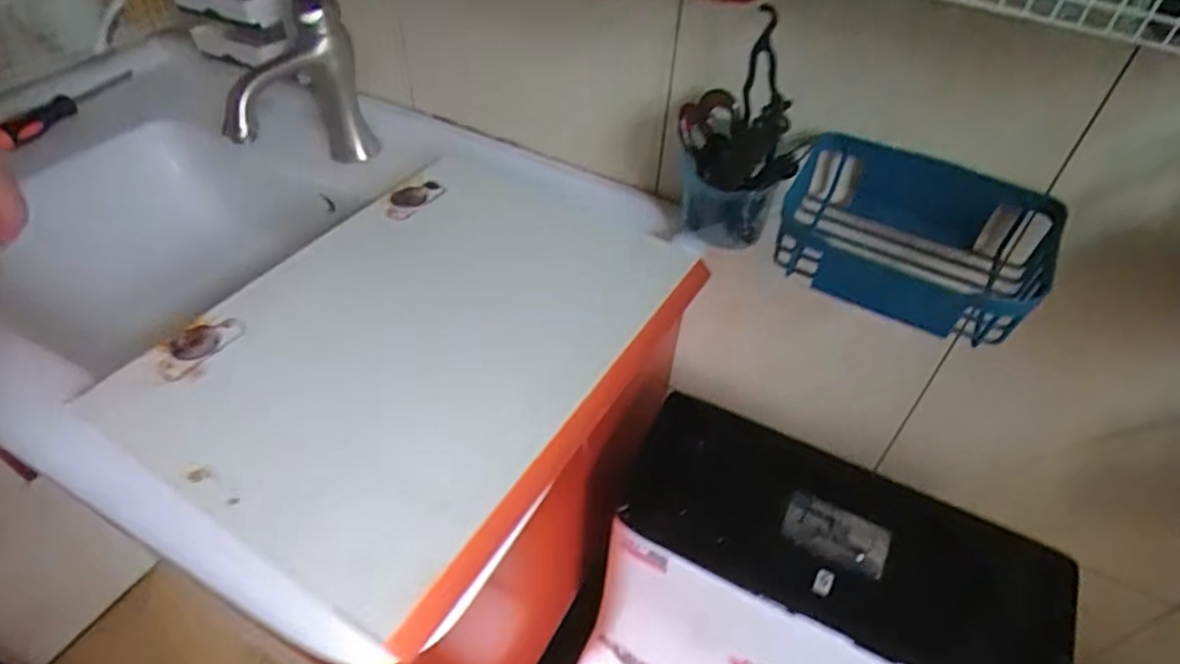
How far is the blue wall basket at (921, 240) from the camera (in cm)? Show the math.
Endpoints: (785, 196), (1053, 286)
Actual size ≈ 20.2 cm
Size in pixels = √((1053 − 785)² + (286 − 196)²) = 283 px
Focal length ≈ 670 px
Distance = focal length × actual size / size in pixels = 670 × 20.2 / 283 = 47.8 cm
